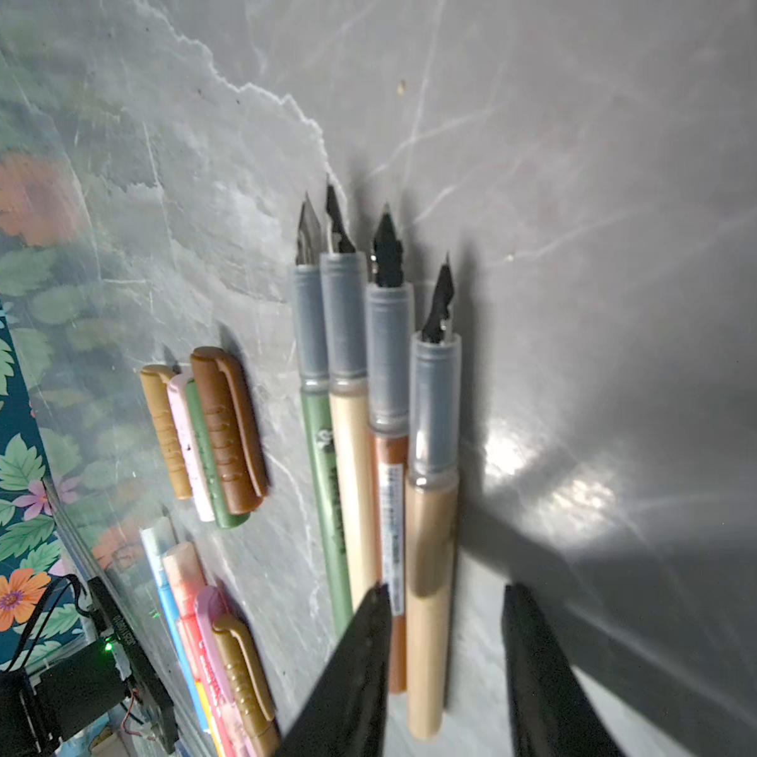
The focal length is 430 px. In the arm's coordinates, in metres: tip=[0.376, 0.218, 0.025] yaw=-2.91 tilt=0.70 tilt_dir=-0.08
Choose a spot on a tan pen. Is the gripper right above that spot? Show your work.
Tan pen: pixel (429, 556)
Where the gripper would land: (472, 570)
Error right in the picture: about -0.006 m
Error up in the picture: about 0.006 m
Picture right, in the arm's axes = (cos(yaw), sin(yaw)) = (cos(-2.91), sin(-2.91)) = (-0.973, -0.230)
Picture up, in the arm's axes = (-sin(yaw), cos(yaw)) = (0.230, -0.973)
Move = error right * picture right + error up * picture up = -0.006 * (-0.973, -0.230) + 0.006 * (0.230, -0.973) = (0.007, -0.004) m
Goal = tip + move = (0.376, 0.218) + (0.007, -0.004) = (0.383, 0.214) m
Distance to move = sqrt(0.007^2 + (-0.004)^2) = 0.008 m
Lined up (within 0.02 m)? 0.008 < 0.02, so yes
